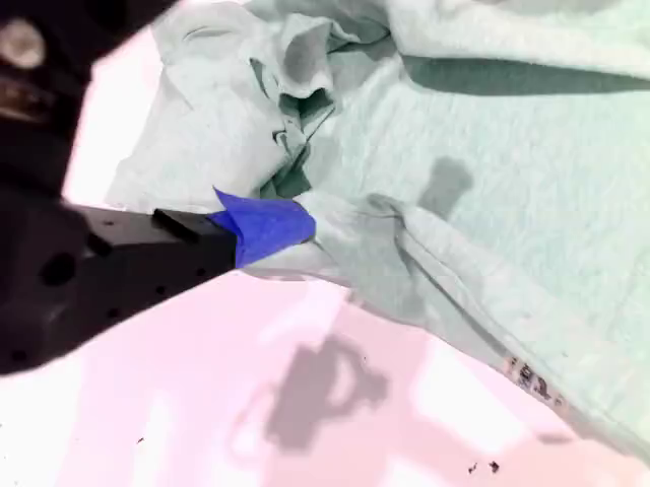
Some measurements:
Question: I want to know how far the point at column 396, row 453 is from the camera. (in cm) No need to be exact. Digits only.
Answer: 15

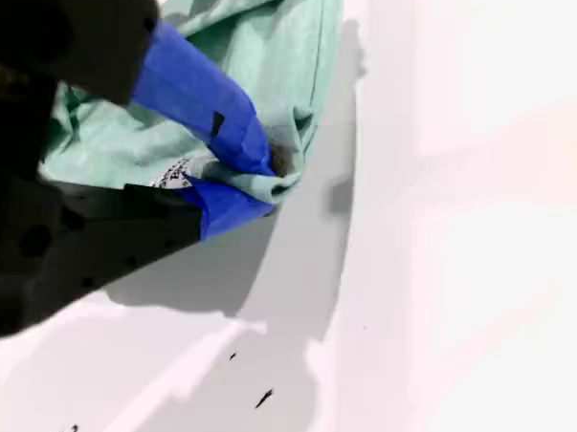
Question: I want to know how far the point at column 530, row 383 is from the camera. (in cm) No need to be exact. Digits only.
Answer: 12

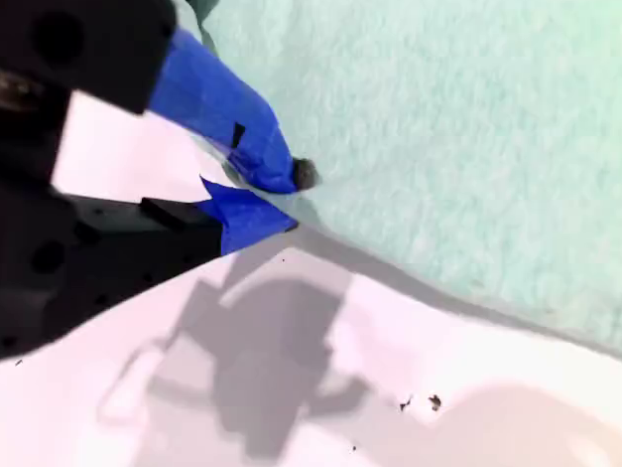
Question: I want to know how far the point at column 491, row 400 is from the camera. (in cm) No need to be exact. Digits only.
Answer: 10

